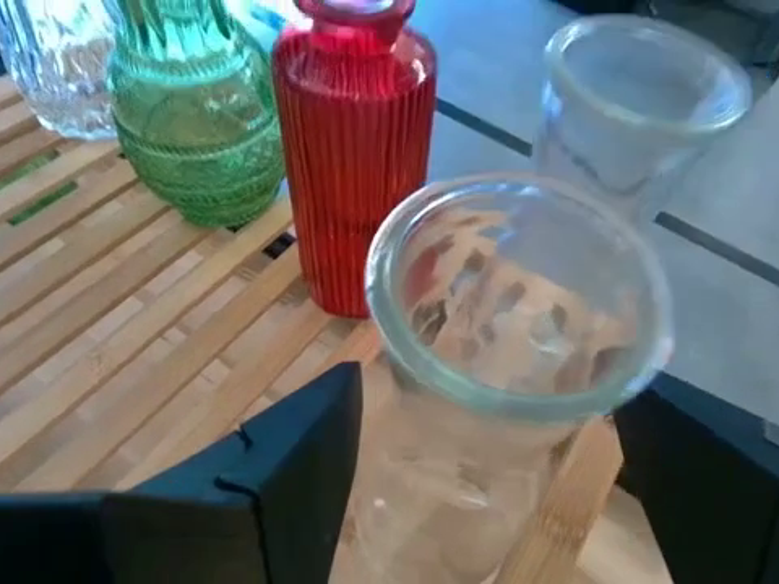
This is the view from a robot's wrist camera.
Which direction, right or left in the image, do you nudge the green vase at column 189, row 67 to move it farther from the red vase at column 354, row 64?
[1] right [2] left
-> 2
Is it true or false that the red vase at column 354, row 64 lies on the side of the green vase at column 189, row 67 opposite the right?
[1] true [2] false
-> 2
